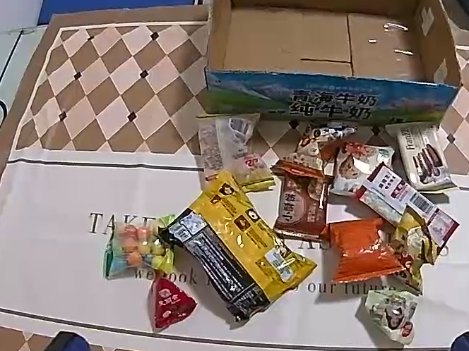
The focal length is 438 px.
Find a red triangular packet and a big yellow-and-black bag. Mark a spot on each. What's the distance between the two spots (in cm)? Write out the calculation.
Red triangular packet: at (169, 302), depth ≈ 47.2 cm
Big yellow-and-black bag: at (242, 251), depth ≈ 49.2 cm
Difference in the image plane ≈ 9.9 cm
Depth difference = 49.2 - 47.2 = 2.0 cm
Distance = sqrt(difference in the image plane^2 + depth difference^2) = sqrt(9.9^2 + 2.0^2) = 10.1 cm
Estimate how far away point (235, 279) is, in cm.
48.3
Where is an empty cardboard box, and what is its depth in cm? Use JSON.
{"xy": [331, 39], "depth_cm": 66.2}
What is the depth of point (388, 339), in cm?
48.6
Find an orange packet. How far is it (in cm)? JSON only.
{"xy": [362, 251], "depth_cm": 48.1}
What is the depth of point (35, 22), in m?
0.94
